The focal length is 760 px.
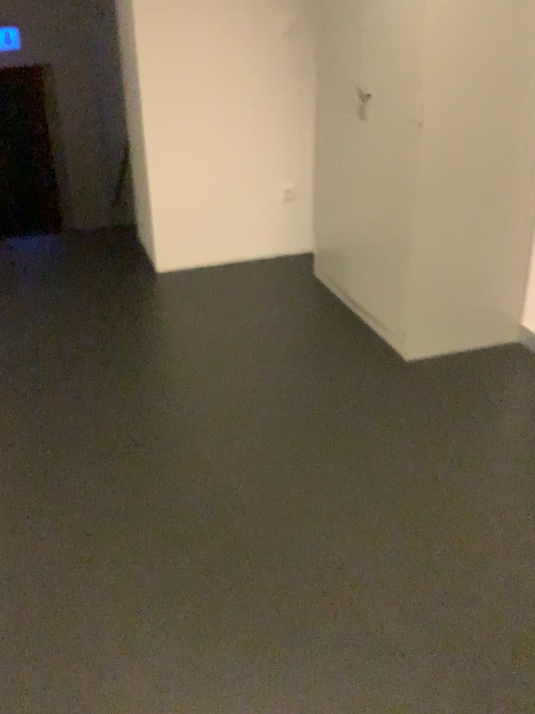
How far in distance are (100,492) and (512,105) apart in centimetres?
191

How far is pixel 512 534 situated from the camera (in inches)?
82.4

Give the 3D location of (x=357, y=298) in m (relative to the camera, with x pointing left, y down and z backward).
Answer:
(-0.40, -0.26, -3.32)

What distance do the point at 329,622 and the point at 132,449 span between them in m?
0.94

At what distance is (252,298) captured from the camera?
3.56 meters

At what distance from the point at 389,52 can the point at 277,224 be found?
56.2 inches

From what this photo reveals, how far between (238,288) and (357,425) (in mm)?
1304

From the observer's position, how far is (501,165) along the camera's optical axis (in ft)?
9.00

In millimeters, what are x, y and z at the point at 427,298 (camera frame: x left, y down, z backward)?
(-614, -223, -2900)

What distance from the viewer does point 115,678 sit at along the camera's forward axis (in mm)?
1682

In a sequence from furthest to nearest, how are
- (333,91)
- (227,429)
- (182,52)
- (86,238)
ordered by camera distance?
(86,238)
(182,52)
(333,91)
(227,429)

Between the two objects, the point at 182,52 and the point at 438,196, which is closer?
the point at 438,196

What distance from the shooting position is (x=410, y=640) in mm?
1777

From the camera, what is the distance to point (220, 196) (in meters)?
3.85

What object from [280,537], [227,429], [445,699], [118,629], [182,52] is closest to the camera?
[445,699]

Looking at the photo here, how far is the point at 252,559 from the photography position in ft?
6.61

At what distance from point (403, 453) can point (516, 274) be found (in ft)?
3.26

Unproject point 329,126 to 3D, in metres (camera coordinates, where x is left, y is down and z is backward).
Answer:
(-0.28, -1.03, -3.35)

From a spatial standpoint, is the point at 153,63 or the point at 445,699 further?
the point at 153,63

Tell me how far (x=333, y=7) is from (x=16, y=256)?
2.19 m

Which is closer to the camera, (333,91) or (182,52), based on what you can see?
(333,91)

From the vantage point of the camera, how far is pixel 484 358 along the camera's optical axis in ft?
9.92

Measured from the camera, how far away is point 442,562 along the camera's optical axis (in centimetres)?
200
